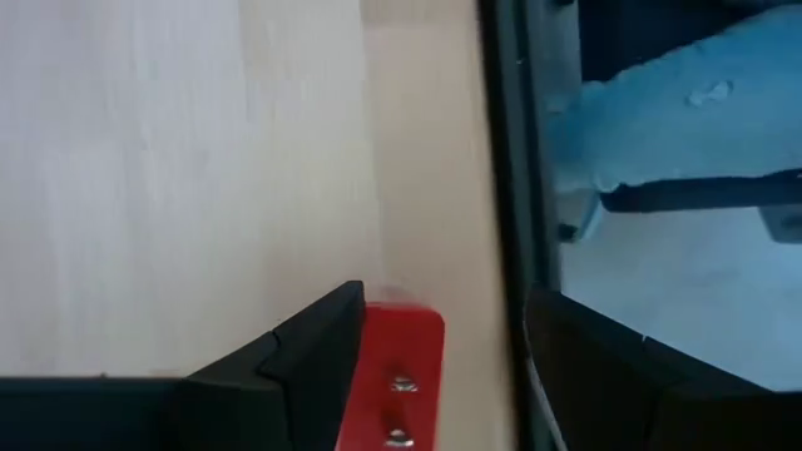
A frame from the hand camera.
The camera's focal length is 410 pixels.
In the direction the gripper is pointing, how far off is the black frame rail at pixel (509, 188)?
3.0 inches
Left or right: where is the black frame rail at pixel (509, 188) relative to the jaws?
right
